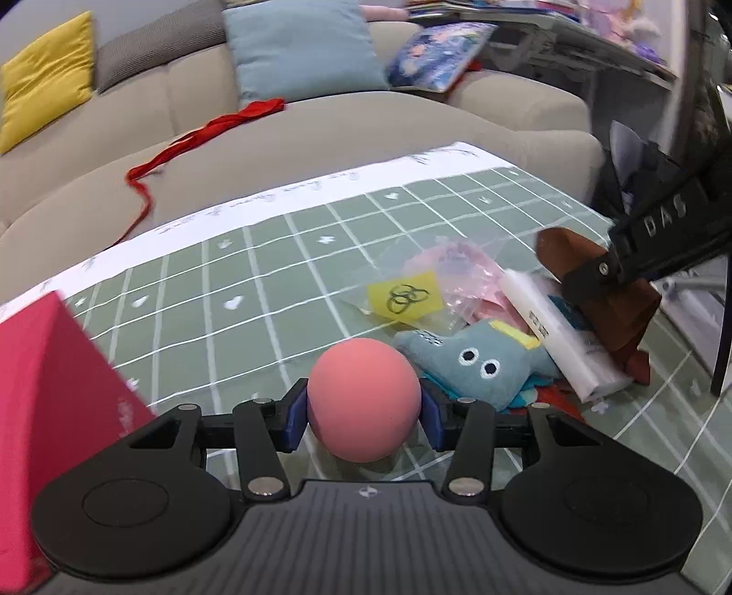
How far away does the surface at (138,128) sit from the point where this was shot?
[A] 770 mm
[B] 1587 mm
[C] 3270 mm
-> A
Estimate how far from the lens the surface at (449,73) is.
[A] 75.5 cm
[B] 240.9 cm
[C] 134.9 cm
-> A
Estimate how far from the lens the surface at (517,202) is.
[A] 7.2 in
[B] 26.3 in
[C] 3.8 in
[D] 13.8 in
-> D
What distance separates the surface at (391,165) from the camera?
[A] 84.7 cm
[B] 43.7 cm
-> B
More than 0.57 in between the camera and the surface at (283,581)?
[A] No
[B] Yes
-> B
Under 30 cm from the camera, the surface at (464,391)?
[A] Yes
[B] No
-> A
